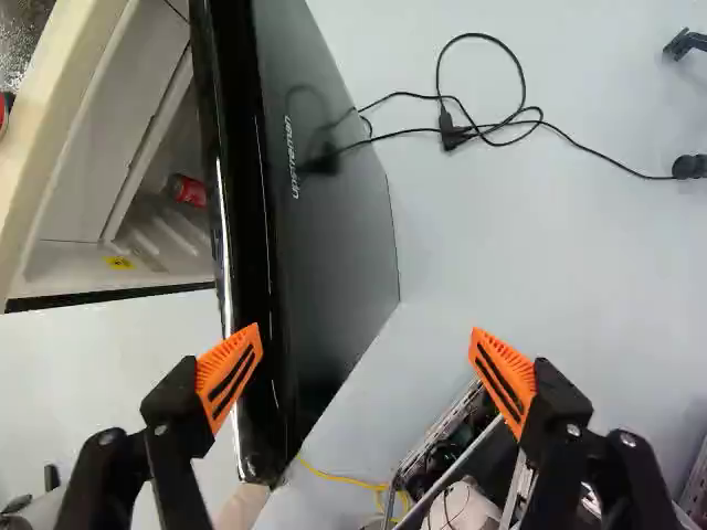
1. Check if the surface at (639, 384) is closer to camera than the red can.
Nope
